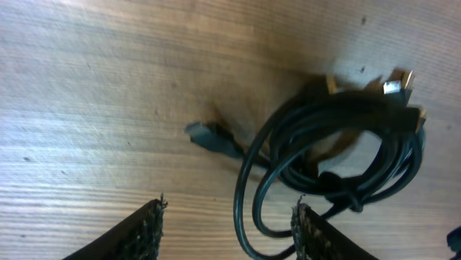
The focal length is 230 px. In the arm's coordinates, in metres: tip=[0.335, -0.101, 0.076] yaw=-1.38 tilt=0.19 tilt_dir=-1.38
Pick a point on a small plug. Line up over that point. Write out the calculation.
Small plug: at (210, 136)
Going straight down, the gripper lands at: (209, 132)
Gap right in the picture ≈ 0.001 m
Gap up in the picture ≈ -0.002 m
Picture right, in the arm's axes = (cos(yaw), sin(yaw)) = (cos(-1.38), sin(-1.38)) = (0.190, -0.982)
Picture up, in the arm's axes = (-sin(yaw), cos(yaw)) = (0.982, 0.190)
Move = gap right × picture right + gap up × picture up = 0.001 × (0.190, -0.982) + (-0.002) × (0.982, 0.190) = (-0.002, -0.001) m
Target = tip + move = (0.335, -0.101) + (-0.002, -0.001) = (0.333, -0.102) m
Distance to move = √((-0.002)² + (-0.001)²) = 0.002 m
Lined up before the move (within 0.02 m)? 0.002 < 0.02, so yes
